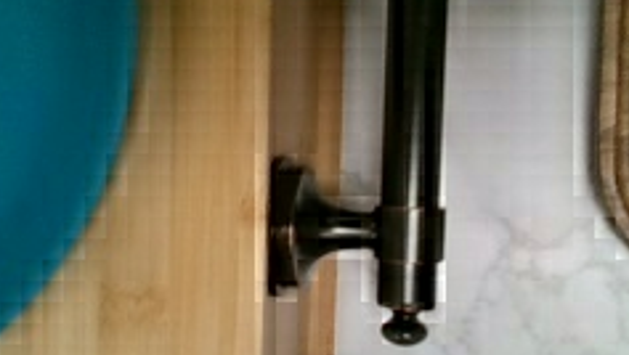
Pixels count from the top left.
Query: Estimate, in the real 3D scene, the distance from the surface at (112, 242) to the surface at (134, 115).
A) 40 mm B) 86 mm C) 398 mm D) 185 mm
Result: A) 40 mm
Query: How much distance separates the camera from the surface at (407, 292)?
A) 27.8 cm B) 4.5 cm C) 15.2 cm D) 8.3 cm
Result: A) 27.8 cm
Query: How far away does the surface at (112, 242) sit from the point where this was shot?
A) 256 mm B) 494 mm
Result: A) 256 mm
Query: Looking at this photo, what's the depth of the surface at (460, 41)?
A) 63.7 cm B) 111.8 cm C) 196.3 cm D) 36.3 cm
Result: D) 36.3 cm
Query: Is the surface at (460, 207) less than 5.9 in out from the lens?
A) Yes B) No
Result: B) No
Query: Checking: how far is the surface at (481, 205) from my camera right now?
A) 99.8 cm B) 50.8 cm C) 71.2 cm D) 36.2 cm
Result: D) 36.2 cm
